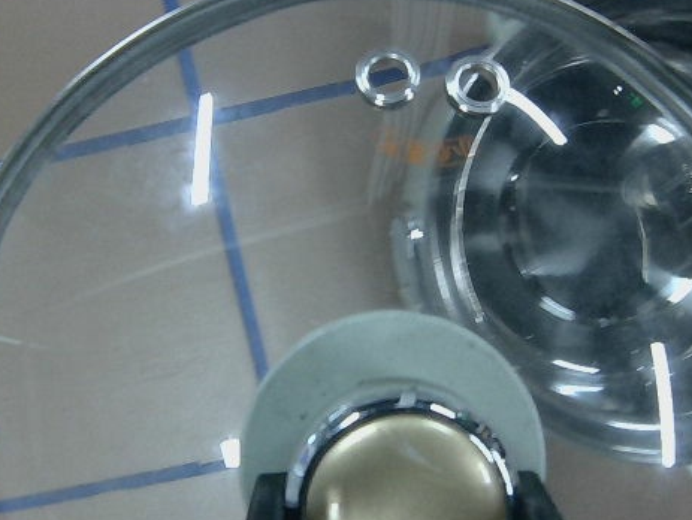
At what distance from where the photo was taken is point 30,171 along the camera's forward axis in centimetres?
18.5

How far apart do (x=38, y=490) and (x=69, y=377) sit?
0.09 metres

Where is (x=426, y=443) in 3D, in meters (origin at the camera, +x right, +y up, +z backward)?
(0.016, -0.036, -0.134)

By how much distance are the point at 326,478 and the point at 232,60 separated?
1.235 feet

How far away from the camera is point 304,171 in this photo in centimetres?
46.3

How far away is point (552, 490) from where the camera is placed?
1.568 ft

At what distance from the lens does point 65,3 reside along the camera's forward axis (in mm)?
459

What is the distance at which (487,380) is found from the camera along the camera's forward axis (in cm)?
15.6

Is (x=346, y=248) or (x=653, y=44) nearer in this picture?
(x=653, y=44)

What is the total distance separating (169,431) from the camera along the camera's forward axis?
0.49m

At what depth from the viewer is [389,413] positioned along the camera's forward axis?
0.14m

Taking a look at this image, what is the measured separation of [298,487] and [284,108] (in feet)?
1.17

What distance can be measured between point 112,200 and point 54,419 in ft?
0.52

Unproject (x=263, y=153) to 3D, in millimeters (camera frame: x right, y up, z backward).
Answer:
(-55, 71, -462)

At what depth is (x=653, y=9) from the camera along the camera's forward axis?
330 millimetres

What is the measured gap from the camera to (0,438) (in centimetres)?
48.3

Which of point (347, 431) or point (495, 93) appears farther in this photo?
point (495, 93)

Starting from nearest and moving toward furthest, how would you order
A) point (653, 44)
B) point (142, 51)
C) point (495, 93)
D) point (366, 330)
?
point (366, 330)
point (142, 51)
point (495, 93)
point (653, 44)

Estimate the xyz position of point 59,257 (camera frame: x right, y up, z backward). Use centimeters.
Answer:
(-19.4, 0.1, -46.8)

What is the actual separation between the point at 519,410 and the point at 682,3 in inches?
10.16

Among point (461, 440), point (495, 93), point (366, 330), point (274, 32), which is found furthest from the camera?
point (274, 32)

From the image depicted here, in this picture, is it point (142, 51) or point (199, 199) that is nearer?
point (142, 51)

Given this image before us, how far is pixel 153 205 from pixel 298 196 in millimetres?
98
